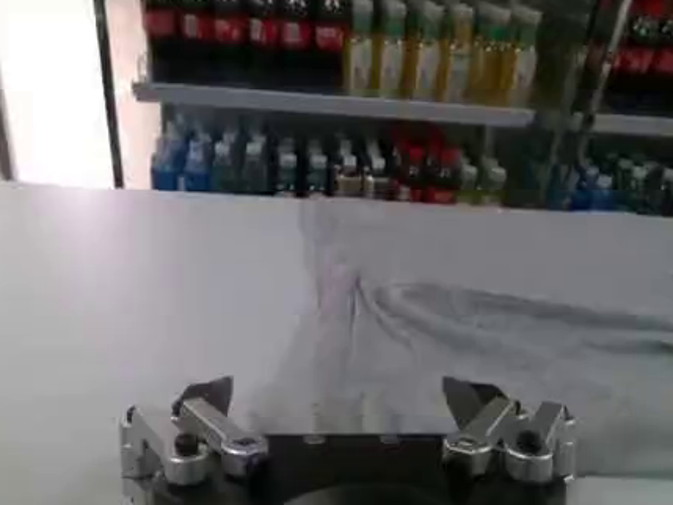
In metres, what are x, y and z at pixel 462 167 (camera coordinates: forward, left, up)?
(1.273, -0.301, 0.206)

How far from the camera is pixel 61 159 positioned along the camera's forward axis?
1.831m

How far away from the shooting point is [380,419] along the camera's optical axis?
0.770 feet

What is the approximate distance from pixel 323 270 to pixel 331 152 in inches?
39.11

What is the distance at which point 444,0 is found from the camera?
120.0 centimetres

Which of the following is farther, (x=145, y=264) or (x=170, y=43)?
(x=170, y=43)

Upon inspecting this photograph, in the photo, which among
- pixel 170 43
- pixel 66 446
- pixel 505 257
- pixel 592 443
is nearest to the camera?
pixel 66 446

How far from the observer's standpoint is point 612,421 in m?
0.249

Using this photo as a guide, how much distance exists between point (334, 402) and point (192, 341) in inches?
3.28

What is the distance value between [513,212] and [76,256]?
1.154ft

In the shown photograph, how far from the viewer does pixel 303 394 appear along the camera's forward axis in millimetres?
243

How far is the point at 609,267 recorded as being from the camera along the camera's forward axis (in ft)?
1.276

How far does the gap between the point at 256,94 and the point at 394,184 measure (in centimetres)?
38.8

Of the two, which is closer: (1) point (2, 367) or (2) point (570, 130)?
(1) point (2, 367)

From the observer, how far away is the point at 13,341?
25.3 centimetres

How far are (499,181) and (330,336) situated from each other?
1.074 meters

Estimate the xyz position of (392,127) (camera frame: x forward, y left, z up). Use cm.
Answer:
(137.4, -14.6, 32.7)

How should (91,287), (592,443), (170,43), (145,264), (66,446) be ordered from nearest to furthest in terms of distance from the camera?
(66,446), (592,443), (91,287), (145,264), (170,43)

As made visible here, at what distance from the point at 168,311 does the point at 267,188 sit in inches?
38.42

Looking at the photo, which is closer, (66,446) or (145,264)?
(66,446)

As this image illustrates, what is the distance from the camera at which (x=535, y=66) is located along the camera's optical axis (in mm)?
1164

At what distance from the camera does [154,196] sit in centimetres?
42.3

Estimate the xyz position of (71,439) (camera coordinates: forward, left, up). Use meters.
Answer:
(0.205, 0.109, -0.077)
